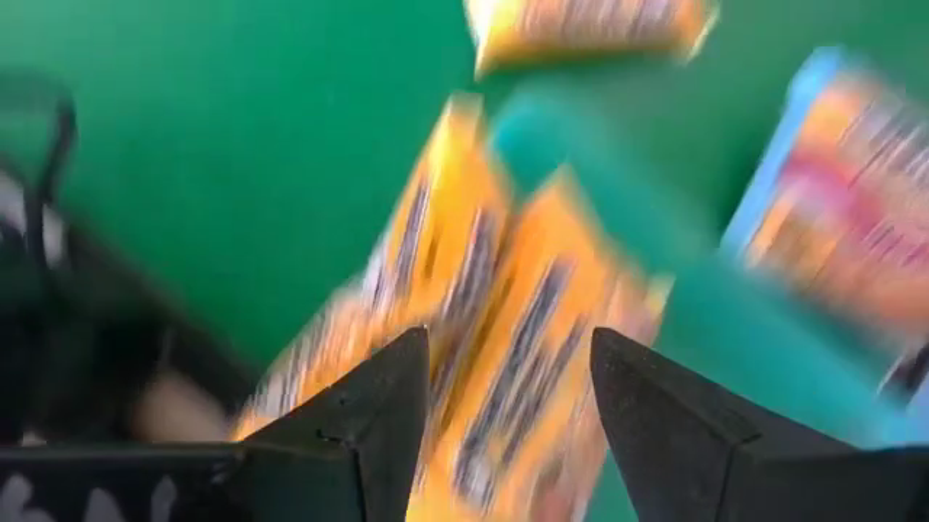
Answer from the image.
so is the Beef packet seen at (831, 222) left of the tool tip or what
no
remaining fingertip advance to the Beef packet seen at (831, 222)? Roughly is fine.
approx. 14cm
